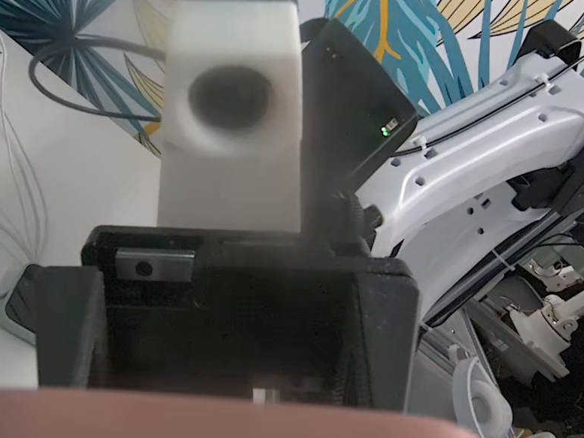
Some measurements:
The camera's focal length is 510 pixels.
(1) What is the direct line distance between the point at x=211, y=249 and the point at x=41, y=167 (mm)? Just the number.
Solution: 487
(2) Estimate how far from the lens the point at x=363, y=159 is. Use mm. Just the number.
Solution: 231
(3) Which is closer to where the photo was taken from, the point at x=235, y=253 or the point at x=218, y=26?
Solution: point at x=218, y=26
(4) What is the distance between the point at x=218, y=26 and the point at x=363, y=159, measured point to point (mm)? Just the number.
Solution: 125
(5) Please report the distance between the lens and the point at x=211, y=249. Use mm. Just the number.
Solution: 166
